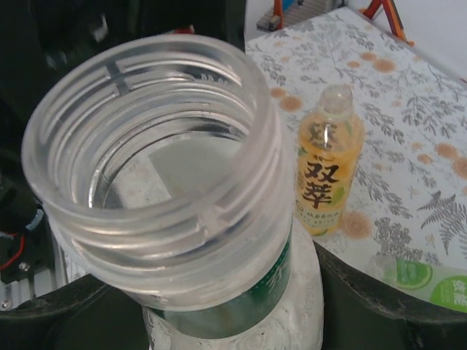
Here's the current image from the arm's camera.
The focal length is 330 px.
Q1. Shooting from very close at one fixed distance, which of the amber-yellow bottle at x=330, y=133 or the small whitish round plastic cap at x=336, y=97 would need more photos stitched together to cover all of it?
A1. The amber-yellow bottle

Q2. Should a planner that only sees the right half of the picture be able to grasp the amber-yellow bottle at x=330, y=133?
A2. Yes

